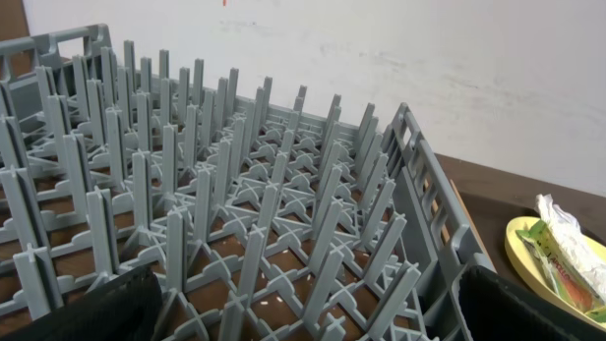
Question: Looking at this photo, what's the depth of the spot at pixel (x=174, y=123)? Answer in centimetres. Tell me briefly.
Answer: 46.0 centimetres or so.

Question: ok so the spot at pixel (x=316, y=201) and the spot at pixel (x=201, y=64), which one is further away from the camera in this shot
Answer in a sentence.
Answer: It's the spot at pixel (x=201, y=64).

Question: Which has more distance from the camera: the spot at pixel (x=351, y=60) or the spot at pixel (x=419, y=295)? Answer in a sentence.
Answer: The farther one is the spot at pixel (x=351, y=60).

